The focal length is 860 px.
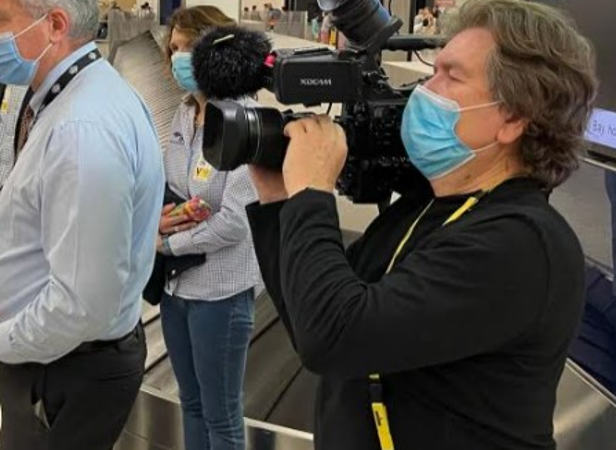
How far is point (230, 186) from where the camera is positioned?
2.62 m

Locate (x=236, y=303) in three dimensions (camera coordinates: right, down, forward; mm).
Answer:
(-218, 235, 2597)

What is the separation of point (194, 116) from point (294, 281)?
5.01 feet

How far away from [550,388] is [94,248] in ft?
2.91

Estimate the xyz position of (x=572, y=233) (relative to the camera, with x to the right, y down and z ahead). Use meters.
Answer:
(0.40, 0.01, 1.37)

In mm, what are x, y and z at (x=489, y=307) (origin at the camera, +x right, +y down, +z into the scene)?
(253, 115, 1271)

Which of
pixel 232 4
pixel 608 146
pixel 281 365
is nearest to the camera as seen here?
pixel 608 146

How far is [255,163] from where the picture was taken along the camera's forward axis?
1.48m

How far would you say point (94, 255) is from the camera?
1.73m

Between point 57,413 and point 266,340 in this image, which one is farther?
point 266,340

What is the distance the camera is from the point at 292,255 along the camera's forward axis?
4.44 ft

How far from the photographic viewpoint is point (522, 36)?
1.37 m

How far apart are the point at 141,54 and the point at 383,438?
460 cm

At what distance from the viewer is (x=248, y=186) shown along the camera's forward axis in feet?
8.59

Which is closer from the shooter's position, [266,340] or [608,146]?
[608,146]

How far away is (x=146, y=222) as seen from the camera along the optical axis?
6.33 ft

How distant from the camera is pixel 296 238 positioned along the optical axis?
1356mm

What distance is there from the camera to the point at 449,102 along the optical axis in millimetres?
1404

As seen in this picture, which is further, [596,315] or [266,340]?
[266,340]

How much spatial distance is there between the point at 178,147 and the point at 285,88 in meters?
1.46

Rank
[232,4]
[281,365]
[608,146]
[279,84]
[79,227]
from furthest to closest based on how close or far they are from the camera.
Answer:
1. [232,4]
2. [281,365]
3. [608,146]
4. [79,227]
5. [279,84]

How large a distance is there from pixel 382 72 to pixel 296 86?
0.23 metres

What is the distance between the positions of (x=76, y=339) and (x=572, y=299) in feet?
3.19
